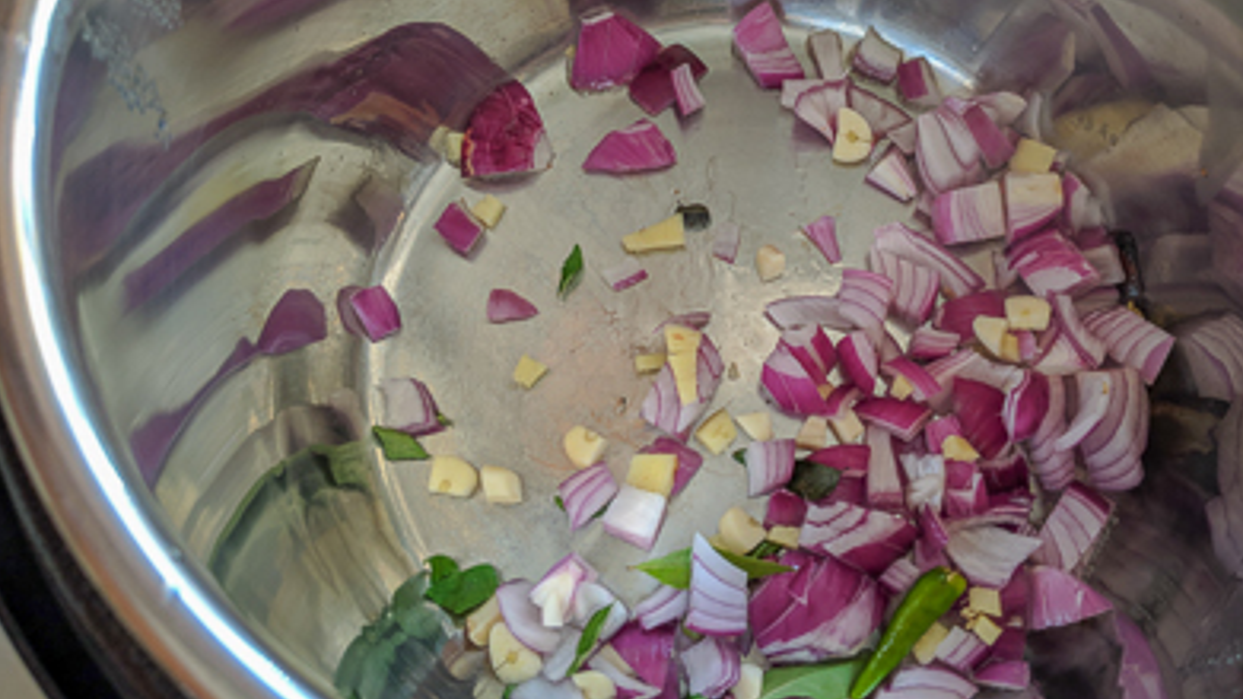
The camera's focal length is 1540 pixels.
- Measure the green chili for me, longest side.
(A) 0.034 m
(B) 0.074 m
- A
